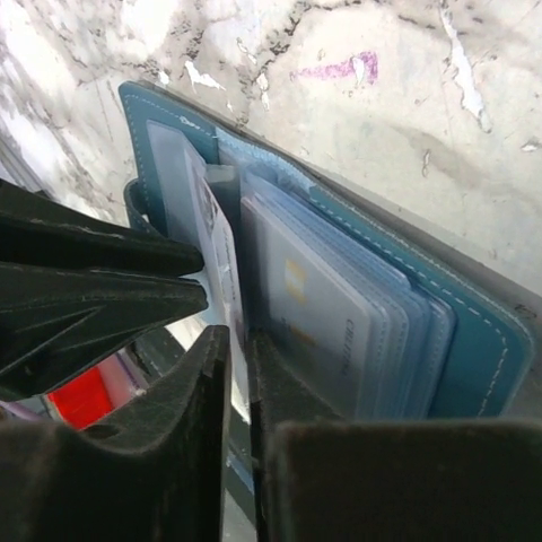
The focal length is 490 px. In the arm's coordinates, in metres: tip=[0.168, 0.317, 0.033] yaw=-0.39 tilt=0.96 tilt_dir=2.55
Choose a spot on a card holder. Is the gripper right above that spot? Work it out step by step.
Card holder: at (490, 355)
Going straight down, the gripper lands at: (240, 334)
Error right in the picture ≈ 0.064 m
Error up in the picture ≈ 0.041 m, after correcting for the viewing angle (in raw pixels, the point is below the landing spot)
Picture right, in the arm's axes = (cos(yaw), sin(yaw)) = (cos(-0.39), sin(-0.39)) = (0.925, -0.380)
Picture up, in the arm's axes = (-sin(yaw), cos(yaw)) = (0.380, 0.925)
Move = error right × picture right + error up × picture up = 0.064 × (0.925, -0.380) + 0.041 × (0.380, 0.925) = (0.075, 0.014) m
Target = tip + move = (0.168, 0.317) + (0.075, 0.014) = (0.243, 0.331) m
Length of the move = √(0.075² + 0.014²) = 0.076 m
Lined up (within 0.02 m)? 0.076 ≥ 0.02, so no
